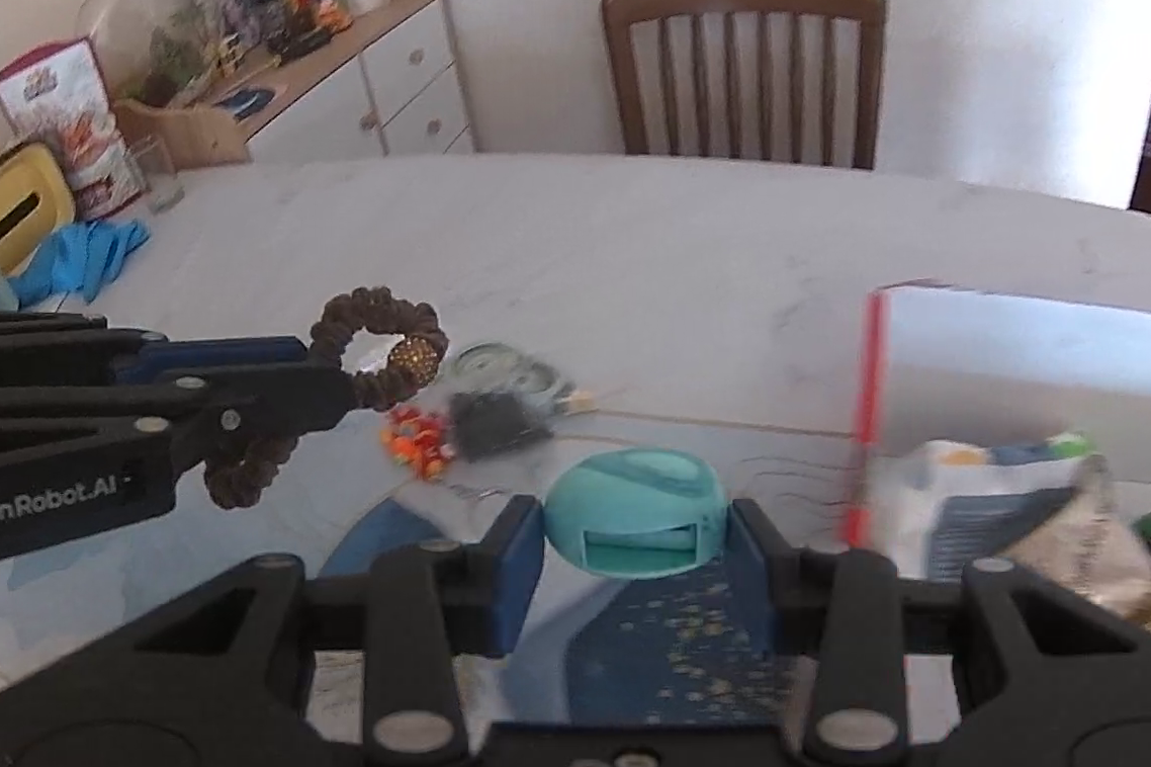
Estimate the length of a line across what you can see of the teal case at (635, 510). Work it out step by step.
Real span ~ 2.5 cm
Opposite edges: (635, 447), (635, 579)
Span in the image = 579 - 447 = 132 px
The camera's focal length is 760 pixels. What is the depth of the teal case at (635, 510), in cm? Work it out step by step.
Depth = focal length * real span / span in the image = 760 * 2.5 / 132 = 14.4 cm
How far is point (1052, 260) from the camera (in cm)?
49.3
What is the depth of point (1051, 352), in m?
0.310
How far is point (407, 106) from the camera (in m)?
1.169
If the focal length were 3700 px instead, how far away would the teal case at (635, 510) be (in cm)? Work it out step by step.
Depth = focal length * real span / span in the image = 3700 * 2.5 / 132 = 70.1 cm
